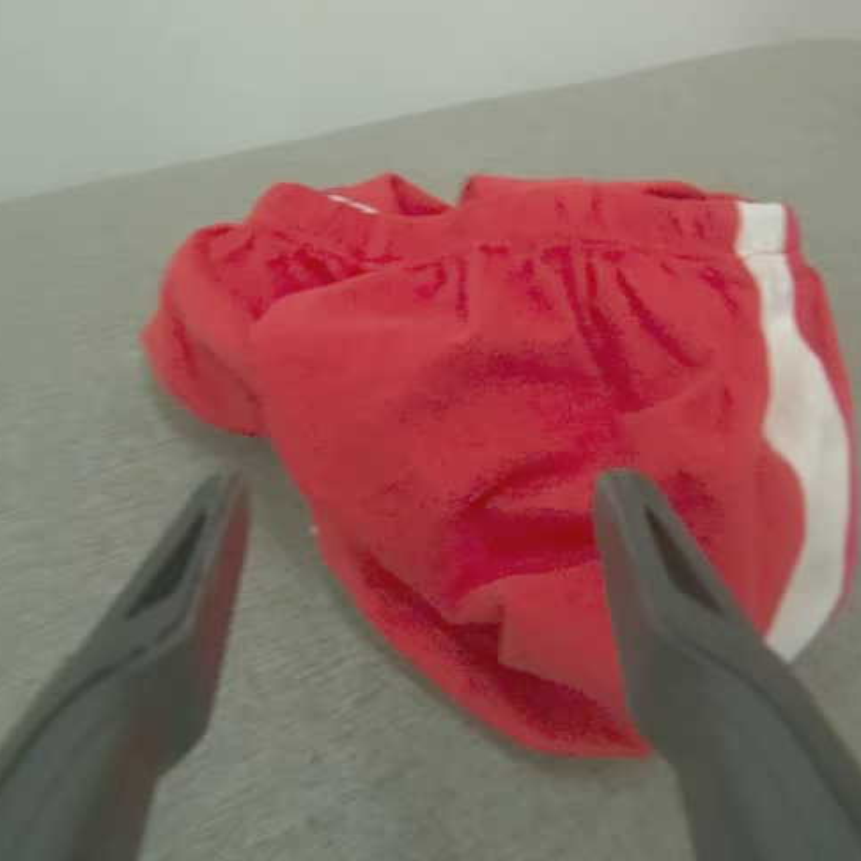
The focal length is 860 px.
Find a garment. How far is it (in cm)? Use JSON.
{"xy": [504, 342], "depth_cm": 19.6}
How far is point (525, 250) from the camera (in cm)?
21.5
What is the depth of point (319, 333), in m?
0.204
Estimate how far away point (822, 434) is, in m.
0.210
